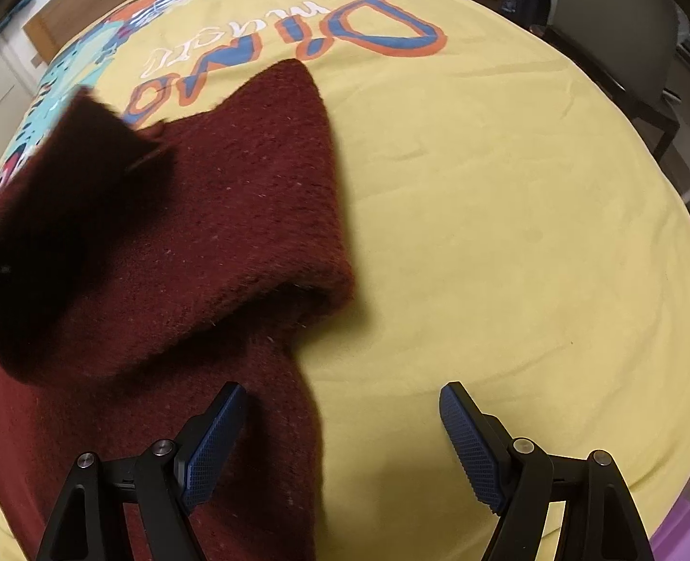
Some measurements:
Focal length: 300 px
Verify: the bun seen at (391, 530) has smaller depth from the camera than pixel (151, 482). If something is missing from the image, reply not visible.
not visible

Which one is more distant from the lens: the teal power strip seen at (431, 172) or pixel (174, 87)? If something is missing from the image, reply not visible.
not visible

